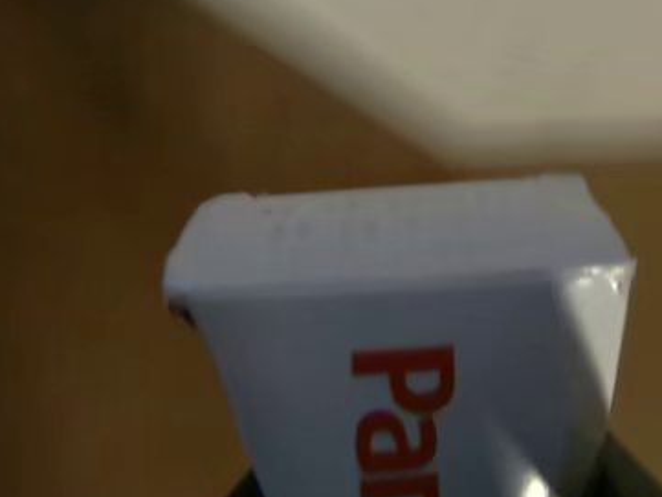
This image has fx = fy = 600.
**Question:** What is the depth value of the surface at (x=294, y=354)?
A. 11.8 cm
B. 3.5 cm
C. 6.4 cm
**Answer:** C

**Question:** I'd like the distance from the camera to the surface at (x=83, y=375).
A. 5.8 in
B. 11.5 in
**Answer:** B

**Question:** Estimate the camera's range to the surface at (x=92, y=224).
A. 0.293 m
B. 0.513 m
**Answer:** A

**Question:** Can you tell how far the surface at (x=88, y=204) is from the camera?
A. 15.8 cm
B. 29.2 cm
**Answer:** B

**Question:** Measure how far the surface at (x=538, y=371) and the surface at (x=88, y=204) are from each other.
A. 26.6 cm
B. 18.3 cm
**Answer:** A

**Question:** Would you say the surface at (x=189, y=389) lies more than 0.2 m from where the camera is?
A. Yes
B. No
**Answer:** A

